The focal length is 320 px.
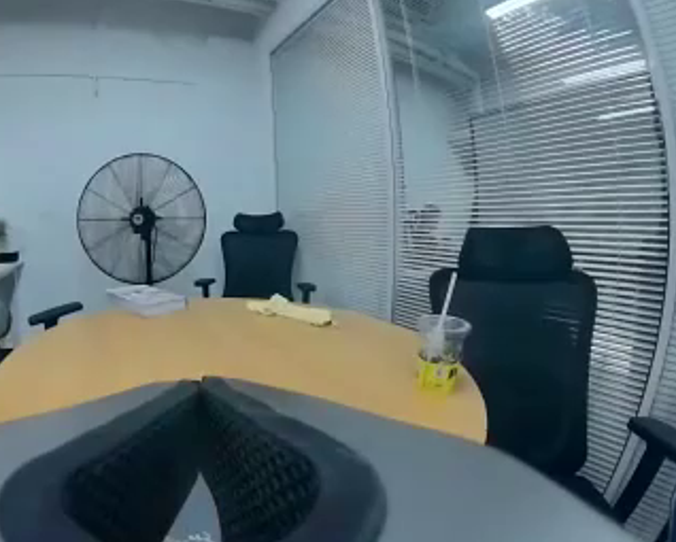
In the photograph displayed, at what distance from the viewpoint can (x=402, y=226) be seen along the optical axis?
5.239 ft

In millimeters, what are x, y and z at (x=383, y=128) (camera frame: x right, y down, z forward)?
(257, -685, 1559)

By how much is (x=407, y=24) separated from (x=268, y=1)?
138.8cm

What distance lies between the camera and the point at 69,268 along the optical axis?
1666mm

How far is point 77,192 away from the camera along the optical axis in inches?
64.04

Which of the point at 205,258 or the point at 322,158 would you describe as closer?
the point at 322,158

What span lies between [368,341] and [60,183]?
2154 millimetres

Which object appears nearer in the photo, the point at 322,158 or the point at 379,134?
the point at 379,134

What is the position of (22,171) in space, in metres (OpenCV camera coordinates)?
(-2.042, -0.628, 1.346)

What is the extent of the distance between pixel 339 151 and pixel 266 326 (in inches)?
49.28

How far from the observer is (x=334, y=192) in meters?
1.884

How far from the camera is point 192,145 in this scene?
2.103 meters

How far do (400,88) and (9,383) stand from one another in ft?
5.890

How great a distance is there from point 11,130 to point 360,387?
2519 mm

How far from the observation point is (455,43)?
4.006 feet

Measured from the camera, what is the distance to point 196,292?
87.89 inches

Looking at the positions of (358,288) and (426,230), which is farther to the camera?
(358,288)

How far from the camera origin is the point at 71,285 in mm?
1691

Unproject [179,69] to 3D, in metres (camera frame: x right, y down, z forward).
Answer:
(-1.132, -1.592, 1.970)

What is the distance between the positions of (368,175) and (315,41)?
1009 mm

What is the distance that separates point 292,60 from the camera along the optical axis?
2.016 m
